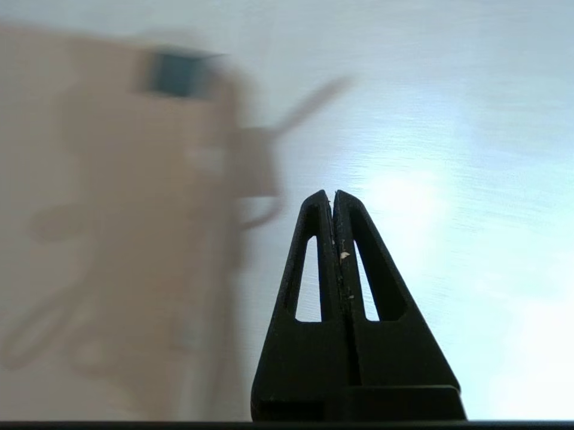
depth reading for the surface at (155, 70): 321 millimetres
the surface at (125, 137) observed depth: 333 millimetres
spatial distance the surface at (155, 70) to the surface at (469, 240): 314 millimetres
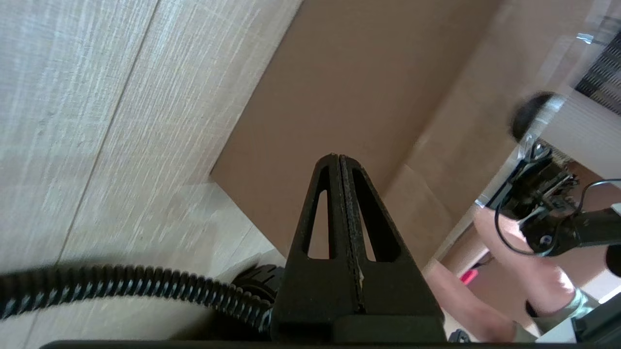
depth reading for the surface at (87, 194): 192 millimetres
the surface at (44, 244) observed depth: 190 millimetres
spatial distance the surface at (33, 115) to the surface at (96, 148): 37 millimetres
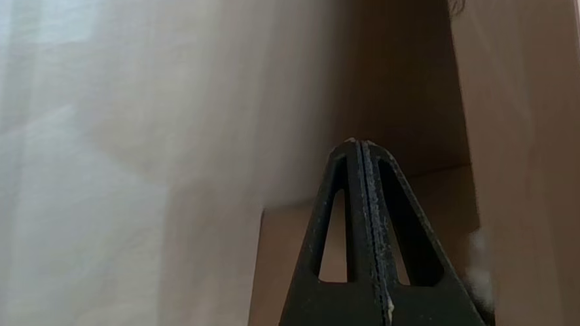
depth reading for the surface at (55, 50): 155 millimetres
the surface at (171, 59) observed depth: 186 millimetres
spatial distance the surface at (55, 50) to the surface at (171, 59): 44 millimetres
